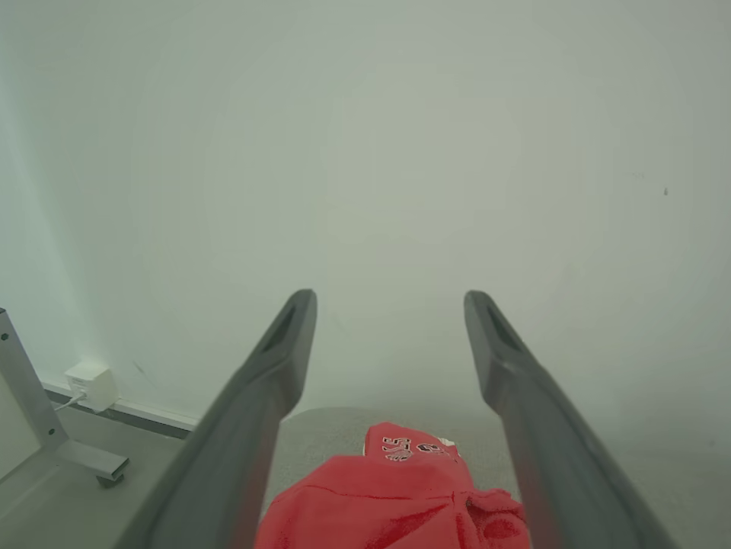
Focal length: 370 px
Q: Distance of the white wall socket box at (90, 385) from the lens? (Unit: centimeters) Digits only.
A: 78
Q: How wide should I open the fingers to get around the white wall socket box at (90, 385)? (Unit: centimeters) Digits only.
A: 10
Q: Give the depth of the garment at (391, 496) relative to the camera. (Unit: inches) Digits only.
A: 8
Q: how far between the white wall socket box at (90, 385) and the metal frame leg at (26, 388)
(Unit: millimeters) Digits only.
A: 126
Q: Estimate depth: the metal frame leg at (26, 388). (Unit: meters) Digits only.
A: 0.67
